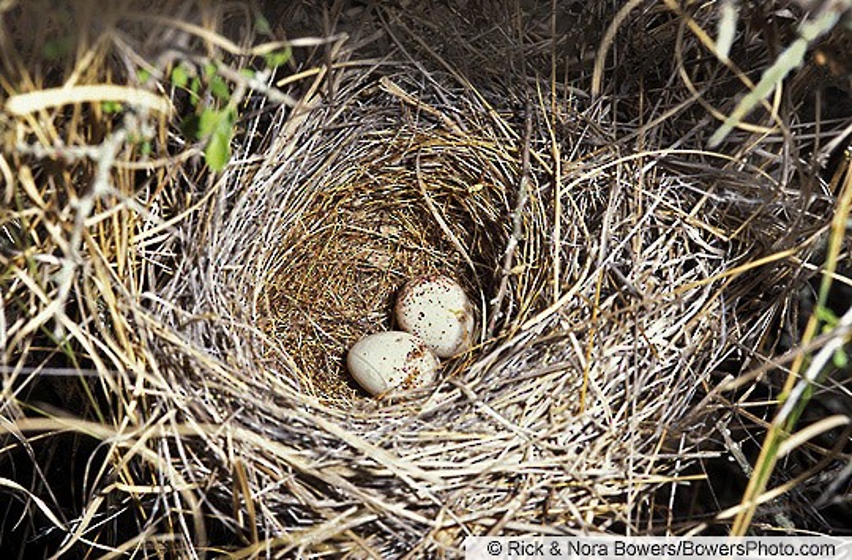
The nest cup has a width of 6.7 cm.
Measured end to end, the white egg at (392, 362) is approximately 2.1 cm.
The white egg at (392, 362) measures 1.3 cm across.
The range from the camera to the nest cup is 34.5 cm.
